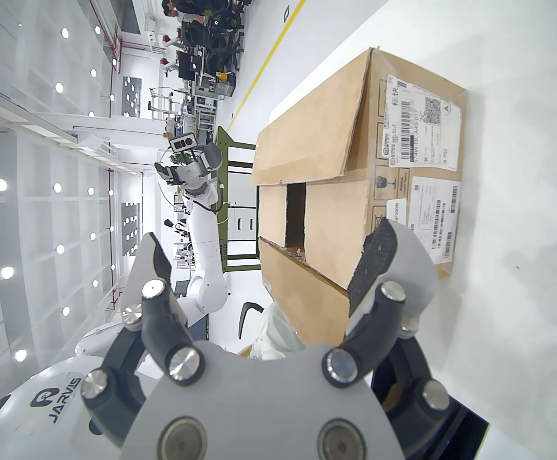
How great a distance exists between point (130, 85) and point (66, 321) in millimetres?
6582

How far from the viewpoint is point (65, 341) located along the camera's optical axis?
185.96 inches

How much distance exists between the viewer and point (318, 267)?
0.270m

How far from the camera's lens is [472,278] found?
0.767ft

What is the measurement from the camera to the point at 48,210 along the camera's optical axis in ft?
14.213

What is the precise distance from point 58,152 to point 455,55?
7.018 metres

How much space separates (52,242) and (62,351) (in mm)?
2703

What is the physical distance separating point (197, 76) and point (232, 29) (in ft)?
3.307

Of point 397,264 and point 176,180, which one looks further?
point 176,180

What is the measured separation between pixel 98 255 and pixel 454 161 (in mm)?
8187

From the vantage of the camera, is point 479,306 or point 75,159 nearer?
point 479,306

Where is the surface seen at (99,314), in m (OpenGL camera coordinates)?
(-5.247, -2.783, -5.988)

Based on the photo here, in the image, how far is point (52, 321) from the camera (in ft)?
14.322

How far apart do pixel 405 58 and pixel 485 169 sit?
0.213 meters

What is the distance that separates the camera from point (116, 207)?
6507 millimetres

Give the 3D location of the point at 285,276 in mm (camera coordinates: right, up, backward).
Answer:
(21, -92, -349)

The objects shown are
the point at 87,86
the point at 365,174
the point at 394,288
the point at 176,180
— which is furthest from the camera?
the point at 87,86

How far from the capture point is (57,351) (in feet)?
14.574

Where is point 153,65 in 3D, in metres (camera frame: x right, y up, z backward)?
(-3.441, 4.556, -5.672)

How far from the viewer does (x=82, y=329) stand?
5.313 meters

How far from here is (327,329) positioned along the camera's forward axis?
24.6cm

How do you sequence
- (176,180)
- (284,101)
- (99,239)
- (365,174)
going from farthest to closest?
(99,239) > (284,101) > (176,180) > (365,174)

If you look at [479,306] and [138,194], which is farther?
[138,194]
